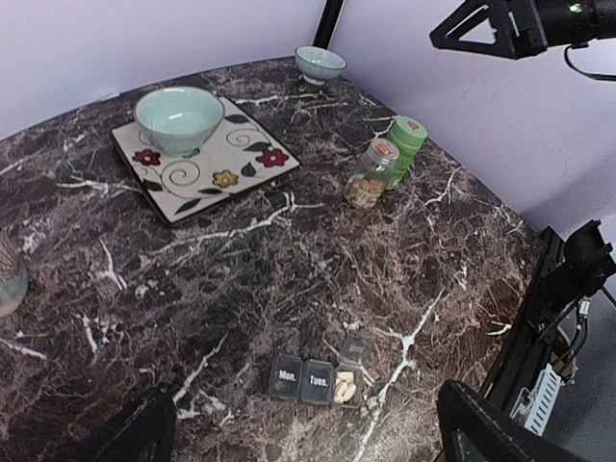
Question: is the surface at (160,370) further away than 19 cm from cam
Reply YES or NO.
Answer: YES

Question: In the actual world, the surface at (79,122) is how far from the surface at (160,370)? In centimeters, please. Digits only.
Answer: 40.9

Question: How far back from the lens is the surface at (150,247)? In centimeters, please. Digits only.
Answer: 33.8

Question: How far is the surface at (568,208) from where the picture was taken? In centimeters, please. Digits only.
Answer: 53.6

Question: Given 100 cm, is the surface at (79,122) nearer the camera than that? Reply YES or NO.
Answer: YES

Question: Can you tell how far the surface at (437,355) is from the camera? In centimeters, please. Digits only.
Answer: 34.0

